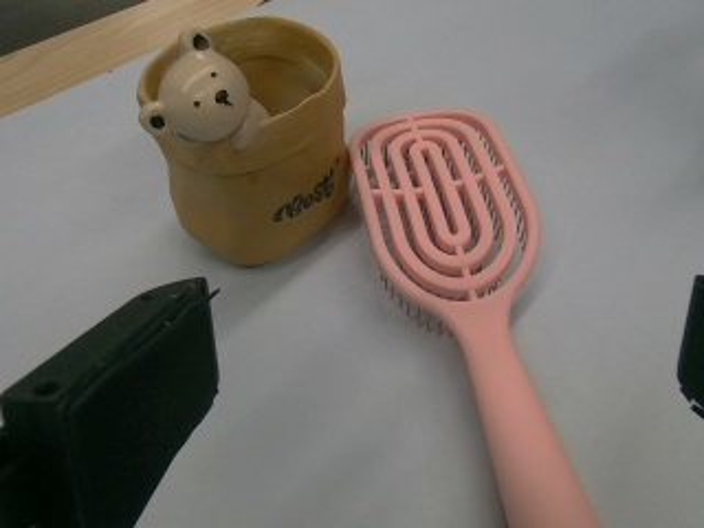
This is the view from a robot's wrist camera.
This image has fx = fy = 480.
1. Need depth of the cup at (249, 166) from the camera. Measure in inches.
7.1 in
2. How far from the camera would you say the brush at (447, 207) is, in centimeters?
20.7 cm
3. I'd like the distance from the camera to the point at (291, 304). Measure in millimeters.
219 mm
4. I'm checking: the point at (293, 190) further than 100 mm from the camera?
yes
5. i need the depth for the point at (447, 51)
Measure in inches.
12.6 in
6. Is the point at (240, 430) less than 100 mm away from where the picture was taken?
no
